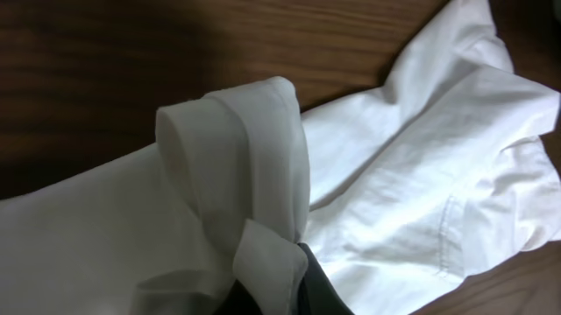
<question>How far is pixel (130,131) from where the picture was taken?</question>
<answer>approximately 15.1 centimeters</answer>
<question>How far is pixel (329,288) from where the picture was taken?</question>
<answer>approximately 6.4 centimeters</answer>
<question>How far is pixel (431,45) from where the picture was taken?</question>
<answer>approximately 23.3 centimeters</answer>
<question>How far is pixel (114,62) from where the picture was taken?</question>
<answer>approximately 15.0 centimeters</answer>
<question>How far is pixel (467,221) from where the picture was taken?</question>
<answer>approximately 22.1 centimeters</answer>
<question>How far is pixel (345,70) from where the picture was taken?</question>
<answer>approximately 21.2 centimeters</answer>
